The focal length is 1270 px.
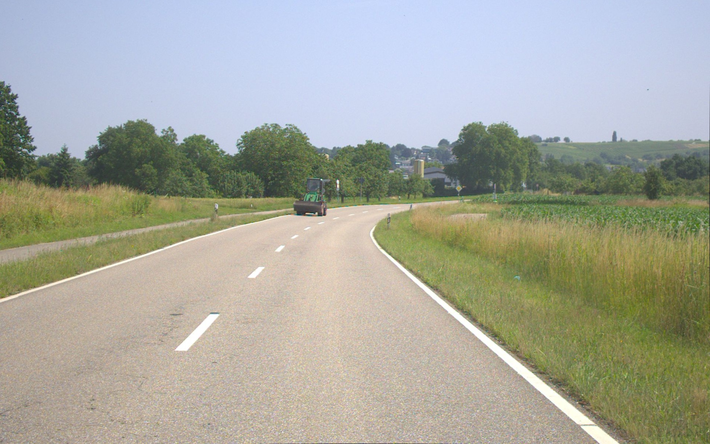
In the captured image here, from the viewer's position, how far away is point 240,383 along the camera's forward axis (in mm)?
10461

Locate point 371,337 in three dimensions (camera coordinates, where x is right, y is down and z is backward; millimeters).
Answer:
(206, 1335, -14246)

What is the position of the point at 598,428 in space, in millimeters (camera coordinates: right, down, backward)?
(1656, 1411, -8520)

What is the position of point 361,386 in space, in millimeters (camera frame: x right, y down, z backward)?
(71, 1372, -10338)

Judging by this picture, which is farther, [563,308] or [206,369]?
[563,308]

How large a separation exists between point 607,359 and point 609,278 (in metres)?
6.69

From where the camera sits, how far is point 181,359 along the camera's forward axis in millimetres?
11965

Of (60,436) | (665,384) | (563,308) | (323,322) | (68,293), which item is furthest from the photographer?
(68,293)

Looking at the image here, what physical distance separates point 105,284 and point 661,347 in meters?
11.3

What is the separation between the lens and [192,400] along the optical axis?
31.4ft

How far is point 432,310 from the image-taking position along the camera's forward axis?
1778 centimetres

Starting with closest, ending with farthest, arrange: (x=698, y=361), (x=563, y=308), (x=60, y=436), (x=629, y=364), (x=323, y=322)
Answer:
(x=60, y=436) → (x=629, y=364) → (x=698, y=361) → (x=323, y=322) → (x=563, y=308)

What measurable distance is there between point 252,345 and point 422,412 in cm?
439

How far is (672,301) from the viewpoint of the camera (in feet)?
48.2

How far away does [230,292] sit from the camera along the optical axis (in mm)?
20426

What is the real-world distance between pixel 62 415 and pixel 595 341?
618 centimetres

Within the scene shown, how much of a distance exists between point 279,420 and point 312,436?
2.07 feet

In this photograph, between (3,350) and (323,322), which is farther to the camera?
(323,322)

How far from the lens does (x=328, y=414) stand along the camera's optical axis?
8974 mm

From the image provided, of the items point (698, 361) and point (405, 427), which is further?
point (698, 361)

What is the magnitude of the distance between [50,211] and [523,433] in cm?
4045

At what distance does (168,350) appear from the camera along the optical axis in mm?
12646

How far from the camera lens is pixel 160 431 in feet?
27.5
